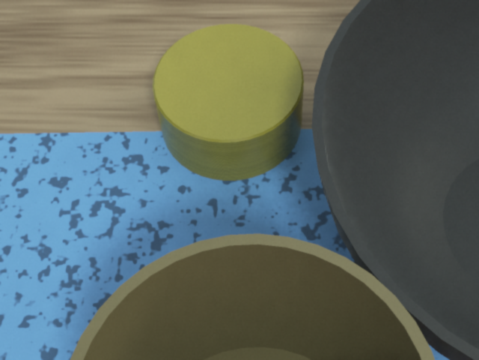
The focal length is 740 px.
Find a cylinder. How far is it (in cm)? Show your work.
Pixel: (229, 101)
Opposite edges: (228, 24), (228, 180)
Apparent size = 180 - 24 = 156 px
Physical size ≈ 6.3 cm
Depth = focal length × physical size / apparent size = 740 × 6.3 / 156 = 29.9 cm
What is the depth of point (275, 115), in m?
0.271
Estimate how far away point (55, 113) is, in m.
0.313
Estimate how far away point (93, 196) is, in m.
0.289
